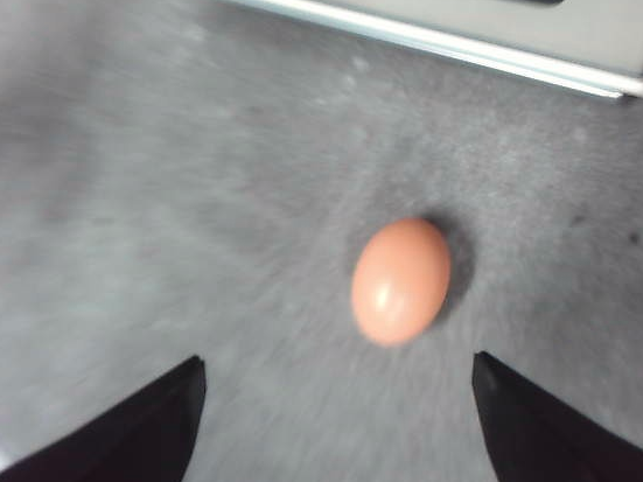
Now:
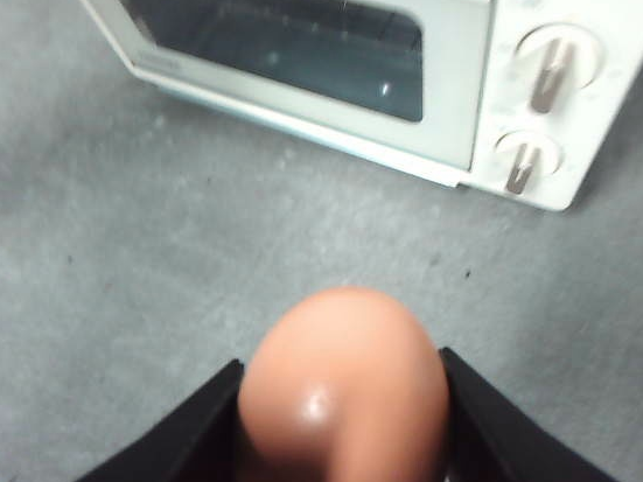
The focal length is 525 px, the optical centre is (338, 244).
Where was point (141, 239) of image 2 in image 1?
[179, 194]
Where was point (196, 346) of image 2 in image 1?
[249, 334]
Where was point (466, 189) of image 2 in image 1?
[630, 101]
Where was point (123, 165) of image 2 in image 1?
[152, 95]
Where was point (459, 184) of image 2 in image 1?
[623, 96]
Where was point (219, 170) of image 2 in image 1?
[268, 95]
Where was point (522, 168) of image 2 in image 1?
out of view
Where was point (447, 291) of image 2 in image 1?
[599, 264]
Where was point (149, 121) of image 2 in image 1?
[183, 35]
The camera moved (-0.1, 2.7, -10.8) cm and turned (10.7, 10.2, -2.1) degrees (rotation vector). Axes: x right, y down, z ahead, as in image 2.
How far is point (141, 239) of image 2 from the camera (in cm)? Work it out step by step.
Match in image 1: (179, 194)
Lens distortion: small
Corrected for the turn = (179, 194) rotated by (-10.7, -10.2, 2.1) degrees = (70, 284)
Parallax in x = 70 - 141 = -71 px
Pixels from centre = 70 - 338 = -268 px
Depth = (focal length × move right - pixels from centre × move ahead) / parallax = (525 × (-0.1) - (-268) × (-10.8)) / (-71) = (-52.5 - 2894.4) / (-71) = -2946.9 / (-71) = 41.5 cm
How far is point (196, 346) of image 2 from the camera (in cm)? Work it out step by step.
Match in image 1: (249, 334)
Lens distortion: small
Corrected for the turn = (249, 334) rotated by (-10.7, -10.2, 2.1) degrees = (135, 442)
Parallax in y = 442 - 346 = 96 px
Pixels from centre = 442 - 244 = 198 px
Depth = (focal length × move down - pixels from centre × move ahead) / parallax = (525 × 2.7 - 198 × (-10.8)) / 96 = (1417.5 - (-2138.4)) / 96 = 3555.9 / 96 = 37.0 cm
